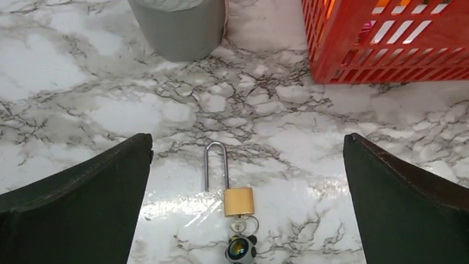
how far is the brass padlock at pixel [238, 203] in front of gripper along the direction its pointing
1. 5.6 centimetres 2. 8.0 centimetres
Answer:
1
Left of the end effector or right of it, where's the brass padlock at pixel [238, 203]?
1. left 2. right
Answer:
1
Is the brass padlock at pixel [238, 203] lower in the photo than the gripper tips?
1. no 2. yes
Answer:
2
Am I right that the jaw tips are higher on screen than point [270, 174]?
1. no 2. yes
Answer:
2
